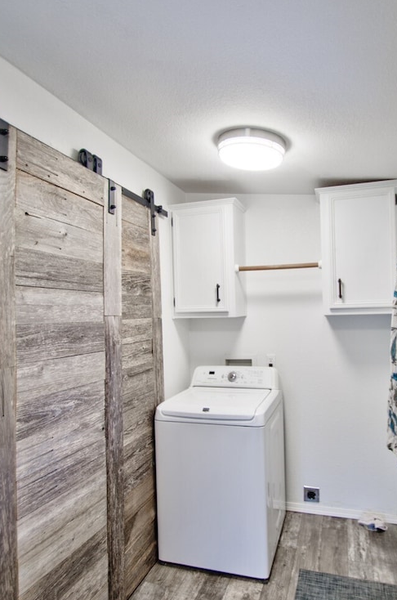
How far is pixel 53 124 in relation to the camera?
1.67 metres

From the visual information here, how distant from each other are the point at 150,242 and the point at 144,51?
123cm

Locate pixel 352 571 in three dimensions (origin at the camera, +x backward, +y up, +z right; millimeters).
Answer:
(-2132, -1530, 868)

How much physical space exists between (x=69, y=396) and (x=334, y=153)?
1.81 m

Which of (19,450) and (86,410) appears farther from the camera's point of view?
(86,410)

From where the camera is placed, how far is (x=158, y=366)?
2.48 metres

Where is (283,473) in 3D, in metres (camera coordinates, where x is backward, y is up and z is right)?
(-2.71, -1.22, 0.60)

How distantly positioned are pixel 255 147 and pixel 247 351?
1548 mm

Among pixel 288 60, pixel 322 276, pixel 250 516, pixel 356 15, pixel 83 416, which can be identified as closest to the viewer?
pixel 356 15

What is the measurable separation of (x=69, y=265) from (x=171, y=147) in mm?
920

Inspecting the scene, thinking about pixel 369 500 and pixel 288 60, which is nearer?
pixel 288 60

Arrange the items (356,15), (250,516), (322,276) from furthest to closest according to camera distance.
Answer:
(322,276) → (250,516) → (356,15)

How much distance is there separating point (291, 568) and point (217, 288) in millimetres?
1732

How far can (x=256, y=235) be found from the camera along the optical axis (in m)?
2.96

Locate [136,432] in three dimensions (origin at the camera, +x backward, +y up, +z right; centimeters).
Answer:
(-219, -73, -34)

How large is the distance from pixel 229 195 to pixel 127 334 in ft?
4.82

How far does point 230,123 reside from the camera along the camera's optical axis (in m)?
1.84

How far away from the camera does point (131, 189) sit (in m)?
2.28

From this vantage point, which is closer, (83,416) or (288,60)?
(288,60)

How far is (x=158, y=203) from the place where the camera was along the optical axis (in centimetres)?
262

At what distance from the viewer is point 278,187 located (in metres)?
2.75

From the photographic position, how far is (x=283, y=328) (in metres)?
2.88

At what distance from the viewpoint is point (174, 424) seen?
2.29 metres
